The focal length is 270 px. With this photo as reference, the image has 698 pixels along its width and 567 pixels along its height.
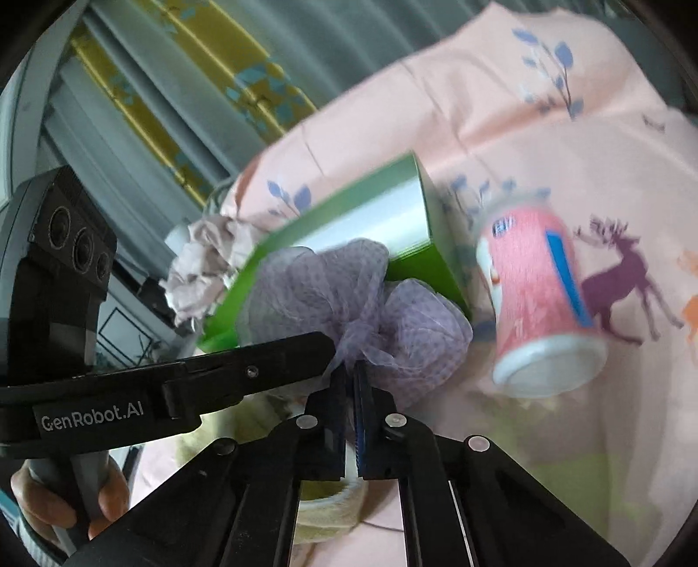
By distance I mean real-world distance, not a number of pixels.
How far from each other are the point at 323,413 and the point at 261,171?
57.7 cm

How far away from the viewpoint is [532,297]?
9.2cm

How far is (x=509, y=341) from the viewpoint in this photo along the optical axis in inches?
3.65

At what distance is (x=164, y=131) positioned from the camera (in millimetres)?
807

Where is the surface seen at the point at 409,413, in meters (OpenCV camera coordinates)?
(0.038, 0.068, 0.147)

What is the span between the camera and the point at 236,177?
70.6 centimetres

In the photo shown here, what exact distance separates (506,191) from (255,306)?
0.255 m

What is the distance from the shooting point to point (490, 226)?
0.129m

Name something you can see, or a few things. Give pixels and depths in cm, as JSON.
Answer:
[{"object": "box", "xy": [343, 205], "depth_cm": 32.6}]

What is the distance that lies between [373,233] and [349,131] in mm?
230

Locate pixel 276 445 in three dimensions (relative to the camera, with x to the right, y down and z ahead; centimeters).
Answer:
(-1.9, 3.9, 6.3)

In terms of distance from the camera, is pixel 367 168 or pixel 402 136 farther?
pixel 367 168

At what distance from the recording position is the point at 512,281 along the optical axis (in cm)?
10.6

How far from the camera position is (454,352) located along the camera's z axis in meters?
0.119

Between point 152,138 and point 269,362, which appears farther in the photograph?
point 152,138

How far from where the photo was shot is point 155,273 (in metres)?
1.457

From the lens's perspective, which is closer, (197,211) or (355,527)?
(355,527)

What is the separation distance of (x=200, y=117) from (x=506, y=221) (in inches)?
43.11
